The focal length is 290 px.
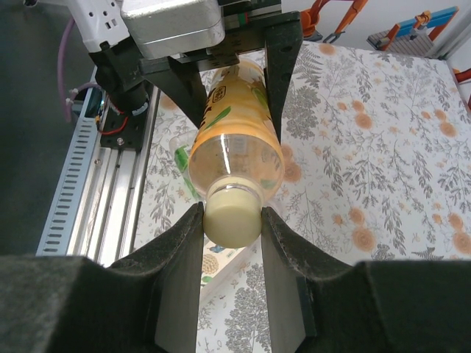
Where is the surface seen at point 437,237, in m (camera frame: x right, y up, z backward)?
(0.362, -0.112, -0.520)

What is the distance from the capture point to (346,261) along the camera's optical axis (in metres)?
0.475

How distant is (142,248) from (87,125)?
50.4cm

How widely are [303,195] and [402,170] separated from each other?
22.4 cm

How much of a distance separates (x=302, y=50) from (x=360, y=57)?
15.0 centimetres

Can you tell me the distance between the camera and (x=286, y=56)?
0.611 ft

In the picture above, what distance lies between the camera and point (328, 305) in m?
0.051

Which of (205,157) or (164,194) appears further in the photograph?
(164,194)

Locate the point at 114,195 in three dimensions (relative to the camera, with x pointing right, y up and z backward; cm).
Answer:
(-19.8, -3.2, -47.0)

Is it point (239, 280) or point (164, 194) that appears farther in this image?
point (164, 194)

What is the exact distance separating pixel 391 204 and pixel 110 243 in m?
0.491

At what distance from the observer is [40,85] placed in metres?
0.543

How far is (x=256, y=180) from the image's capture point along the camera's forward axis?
168 mm

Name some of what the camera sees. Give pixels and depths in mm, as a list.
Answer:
- pale yellowish cap (232,218): 138 mm

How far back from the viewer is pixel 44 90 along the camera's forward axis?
1.768 ft

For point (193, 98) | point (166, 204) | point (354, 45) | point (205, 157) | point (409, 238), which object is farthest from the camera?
point (354, 45)

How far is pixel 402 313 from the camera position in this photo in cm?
3.1

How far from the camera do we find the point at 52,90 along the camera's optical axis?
542mm
